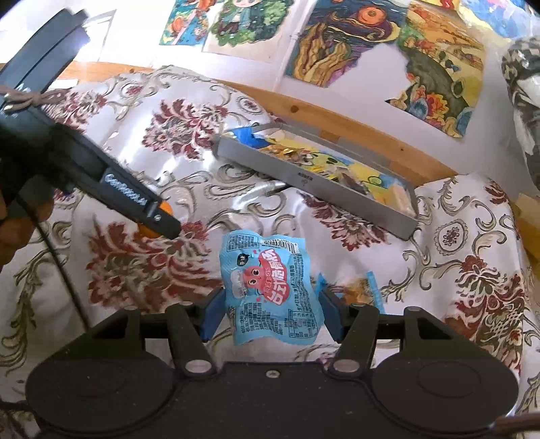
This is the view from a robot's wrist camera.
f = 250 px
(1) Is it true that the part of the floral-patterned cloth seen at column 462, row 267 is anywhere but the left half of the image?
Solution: yes
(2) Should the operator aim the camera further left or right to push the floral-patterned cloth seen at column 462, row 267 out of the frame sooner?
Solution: left
